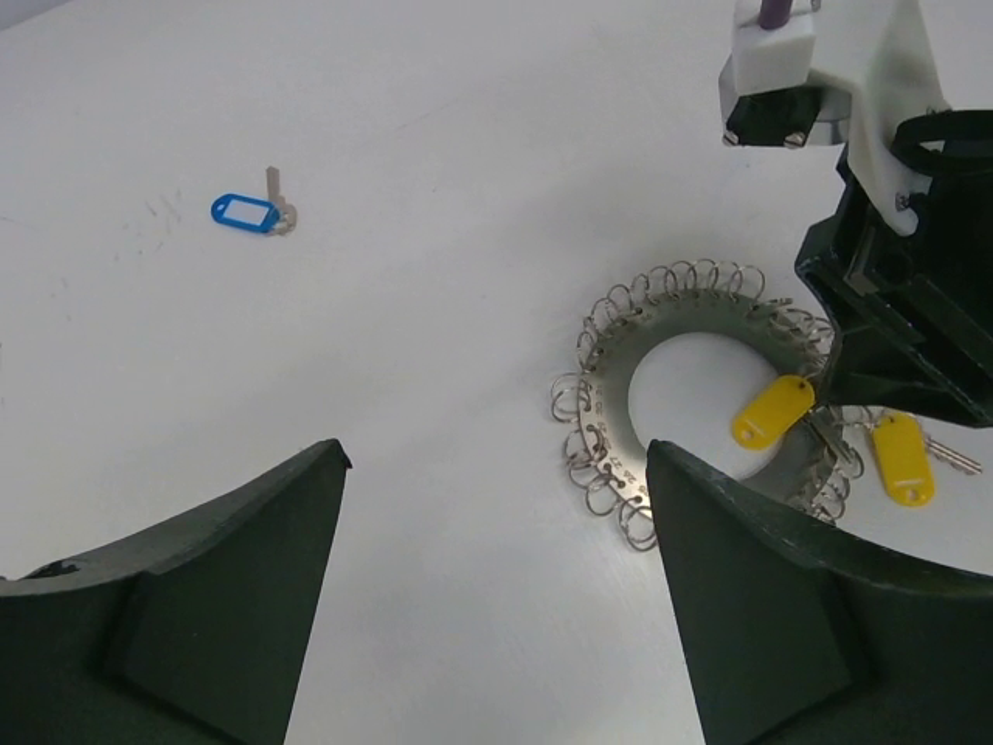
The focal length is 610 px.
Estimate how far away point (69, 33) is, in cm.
45.9
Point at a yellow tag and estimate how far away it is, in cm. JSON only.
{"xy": [787, 399], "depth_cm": 31.9}
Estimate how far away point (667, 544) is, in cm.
13.3
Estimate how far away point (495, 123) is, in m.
0.402
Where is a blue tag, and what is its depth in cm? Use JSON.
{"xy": [256, 216], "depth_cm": 38.7}
